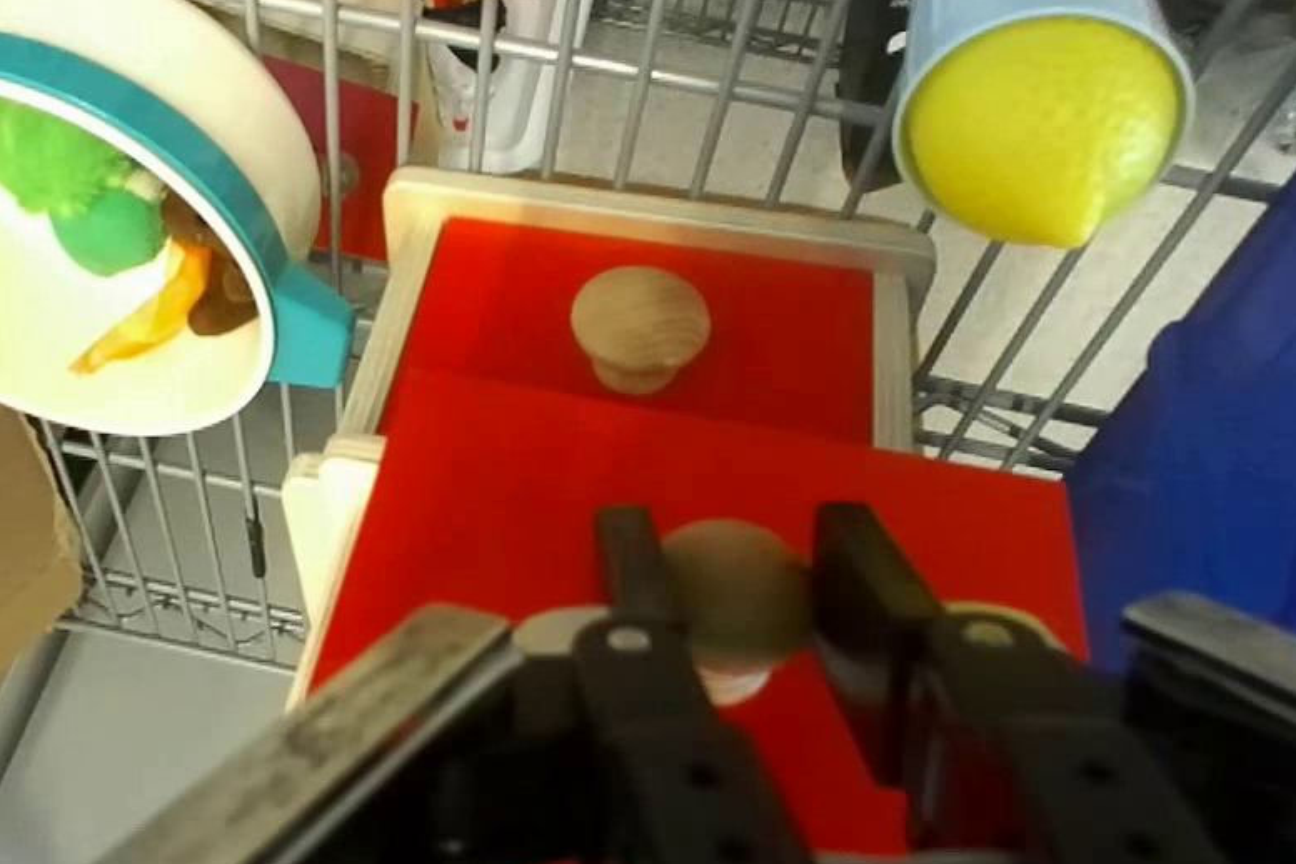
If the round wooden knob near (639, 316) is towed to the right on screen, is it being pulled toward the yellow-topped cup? yes
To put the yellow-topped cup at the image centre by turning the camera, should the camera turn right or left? right
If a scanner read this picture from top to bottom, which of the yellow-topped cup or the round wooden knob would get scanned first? the yellow-topped cup
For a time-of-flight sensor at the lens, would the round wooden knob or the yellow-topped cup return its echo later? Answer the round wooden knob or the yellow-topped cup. the round wooden knob
